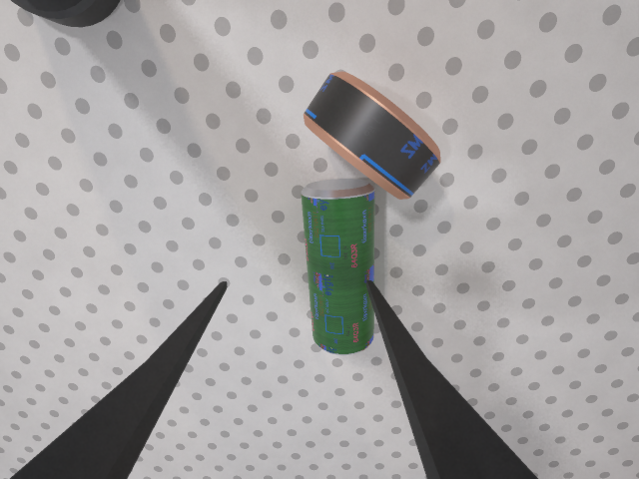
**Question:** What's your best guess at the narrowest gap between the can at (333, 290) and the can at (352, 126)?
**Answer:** 5 millimeters

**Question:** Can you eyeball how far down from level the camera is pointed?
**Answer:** 69 deg

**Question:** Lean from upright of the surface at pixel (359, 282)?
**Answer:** 59 deg

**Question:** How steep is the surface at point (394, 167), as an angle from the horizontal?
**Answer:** 20 deg

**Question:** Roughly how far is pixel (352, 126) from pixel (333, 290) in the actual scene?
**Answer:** 115 millimeters

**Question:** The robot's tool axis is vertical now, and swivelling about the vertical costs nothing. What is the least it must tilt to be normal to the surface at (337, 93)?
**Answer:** 48 deg

